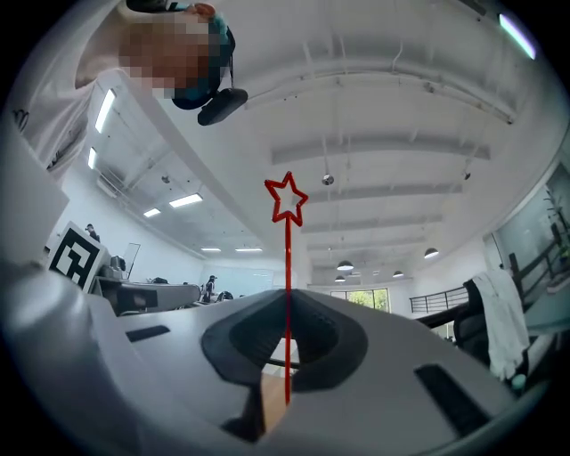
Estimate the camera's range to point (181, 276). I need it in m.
About 5.61 m.
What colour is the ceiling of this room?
White
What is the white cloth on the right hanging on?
The white cloth is draped over a dark chair.
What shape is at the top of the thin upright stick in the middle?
A five-pointed star outline
